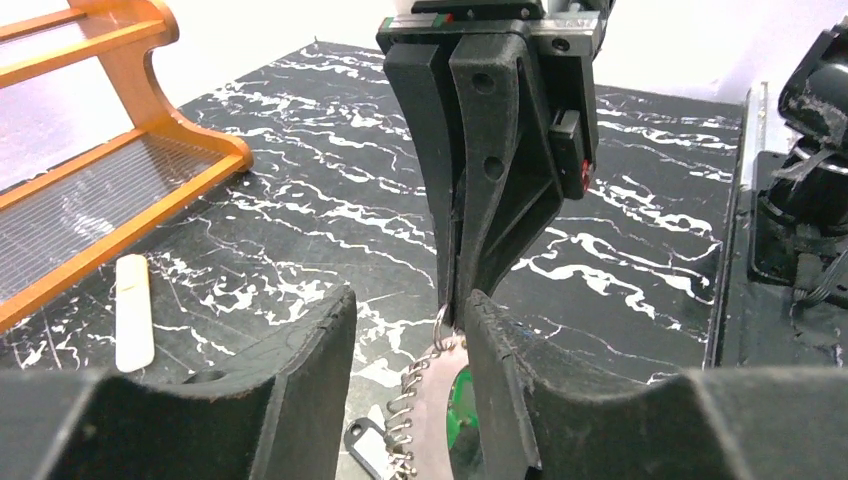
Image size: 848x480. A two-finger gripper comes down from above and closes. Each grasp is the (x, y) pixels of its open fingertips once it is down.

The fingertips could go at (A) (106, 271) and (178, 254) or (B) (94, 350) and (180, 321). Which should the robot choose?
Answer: B

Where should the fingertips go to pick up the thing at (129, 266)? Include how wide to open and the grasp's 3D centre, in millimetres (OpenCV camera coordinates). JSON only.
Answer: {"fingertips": [[106, 322], [165, 301]], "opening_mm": 43, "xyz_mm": [-219, 53, 336]}

